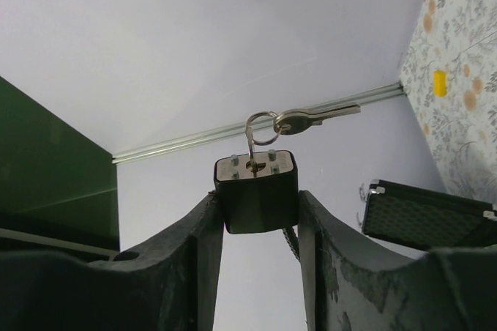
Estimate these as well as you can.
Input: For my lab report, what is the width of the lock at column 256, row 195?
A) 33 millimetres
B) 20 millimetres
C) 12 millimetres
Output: A
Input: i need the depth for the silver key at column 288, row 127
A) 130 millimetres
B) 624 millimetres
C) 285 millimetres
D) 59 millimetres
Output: A
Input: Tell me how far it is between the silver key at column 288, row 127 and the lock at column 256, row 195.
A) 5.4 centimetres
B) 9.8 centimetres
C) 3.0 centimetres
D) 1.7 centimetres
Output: C
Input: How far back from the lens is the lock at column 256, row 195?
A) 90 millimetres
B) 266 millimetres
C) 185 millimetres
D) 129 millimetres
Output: D
